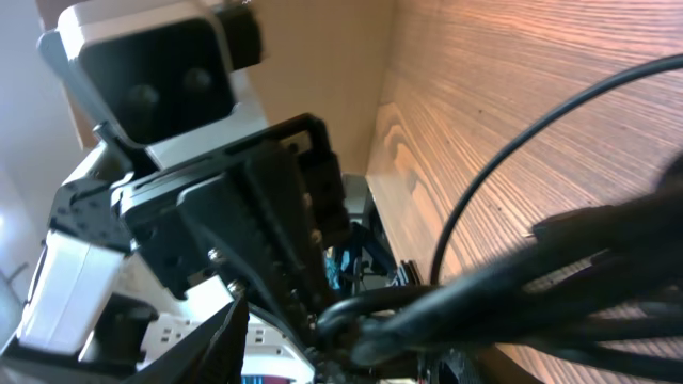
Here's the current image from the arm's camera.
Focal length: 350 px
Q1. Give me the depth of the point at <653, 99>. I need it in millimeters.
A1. Roughly 197 mm from the viewpoint.

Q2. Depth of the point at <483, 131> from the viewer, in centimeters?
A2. About 37.1 cm from the camera.

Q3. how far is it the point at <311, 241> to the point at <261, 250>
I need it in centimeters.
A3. It comes to 1.7 cm.

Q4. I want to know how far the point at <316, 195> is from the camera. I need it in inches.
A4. Roughly 7.1 in from the viewpoint.

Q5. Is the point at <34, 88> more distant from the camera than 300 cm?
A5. no

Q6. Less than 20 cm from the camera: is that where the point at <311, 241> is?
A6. yes

